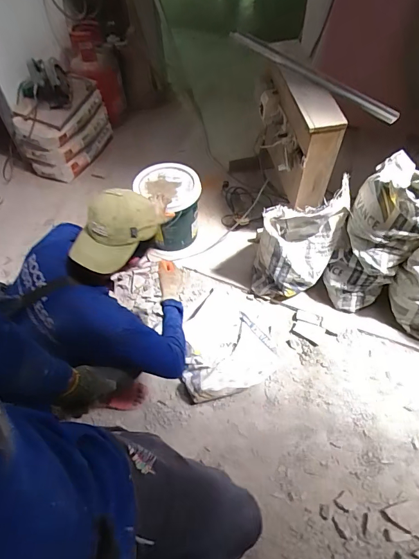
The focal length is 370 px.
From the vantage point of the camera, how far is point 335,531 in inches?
48.68

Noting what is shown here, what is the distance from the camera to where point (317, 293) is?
68.94 inches

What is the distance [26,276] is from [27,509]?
0.989 metres

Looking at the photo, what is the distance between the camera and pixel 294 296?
176.9 centimetres

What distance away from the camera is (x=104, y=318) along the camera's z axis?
106.5 centimetres

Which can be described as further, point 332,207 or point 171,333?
point 332,207

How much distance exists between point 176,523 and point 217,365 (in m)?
0.932

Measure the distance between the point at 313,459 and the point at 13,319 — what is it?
3.768 feet

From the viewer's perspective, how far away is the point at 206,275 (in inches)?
75.40

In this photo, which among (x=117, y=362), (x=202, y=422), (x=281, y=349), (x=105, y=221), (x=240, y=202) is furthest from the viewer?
(x=240, y=202)

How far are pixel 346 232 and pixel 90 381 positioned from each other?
1243mm

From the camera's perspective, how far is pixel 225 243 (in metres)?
2.024

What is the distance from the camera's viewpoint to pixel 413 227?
52.03 inches

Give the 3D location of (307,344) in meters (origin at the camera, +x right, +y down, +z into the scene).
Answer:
(0.440, 0.293, 1.655)

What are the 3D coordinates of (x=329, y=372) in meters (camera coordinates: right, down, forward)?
(0.519, 0.400, 1.587)

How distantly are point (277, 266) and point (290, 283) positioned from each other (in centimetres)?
12.1

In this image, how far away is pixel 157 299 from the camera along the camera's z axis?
6.013 feet

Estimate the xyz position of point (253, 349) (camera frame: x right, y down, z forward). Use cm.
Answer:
(19.0, 30.1, 159.4)

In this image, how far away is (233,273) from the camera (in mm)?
1905

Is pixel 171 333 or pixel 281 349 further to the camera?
pixel 281 349

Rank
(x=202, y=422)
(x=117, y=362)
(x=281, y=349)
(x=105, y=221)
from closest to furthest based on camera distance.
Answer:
(x=105, y=221) < (x=117, y=362) < (x=202, y=422) < (x=281, y=349)

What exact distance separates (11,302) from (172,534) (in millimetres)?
807

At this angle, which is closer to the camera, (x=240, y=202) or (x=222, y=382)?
(x=222, y=382)
